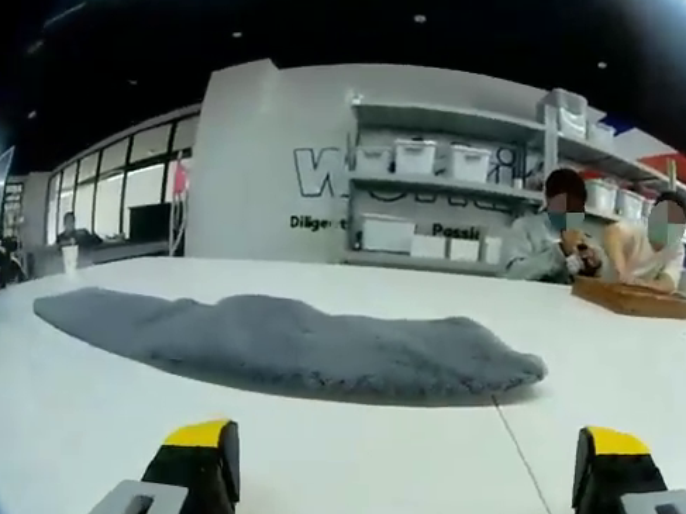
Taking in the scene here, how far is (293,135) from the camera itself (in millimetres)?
2719

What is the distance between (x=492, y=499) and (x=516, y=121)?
2.353m

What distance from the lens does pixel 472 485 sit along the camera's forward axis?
0.103 metres

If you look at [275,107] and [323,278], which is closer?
[323,278]

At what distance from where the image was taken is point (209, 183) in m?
2.787

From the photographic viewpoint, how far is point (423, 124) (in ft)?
7.509

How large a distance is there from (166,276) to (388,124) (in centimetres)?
226.1

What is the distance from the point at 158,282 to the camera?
62.1cm

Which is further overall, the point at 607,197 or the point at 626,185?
the point at 626,185

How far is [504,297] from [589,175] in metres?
2.895

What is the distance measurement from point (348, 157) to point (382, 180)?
1.999 feet

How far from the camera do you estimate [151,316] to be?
310 mm

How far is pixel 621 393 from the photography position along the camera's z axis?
15.5 cm

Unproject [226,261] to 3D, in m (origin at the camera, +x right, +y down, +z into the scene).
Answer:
(-0.421, 0.005, 1.017)

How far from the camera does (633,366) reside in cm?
20.0

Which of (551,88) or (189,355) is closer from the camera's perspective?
(189,355)

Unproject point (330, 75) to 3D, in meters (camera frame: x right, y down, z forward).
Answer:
(-0.210, -1.837, 2.623)

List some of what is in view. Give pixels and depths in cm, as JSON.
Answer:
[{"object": "wooden board", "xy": [635, 297], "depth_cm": 42.5}, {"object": "towel", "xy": [297, 344], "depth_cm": 25.8}, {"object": "table", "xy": [354, 504], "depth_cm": 9.9}]
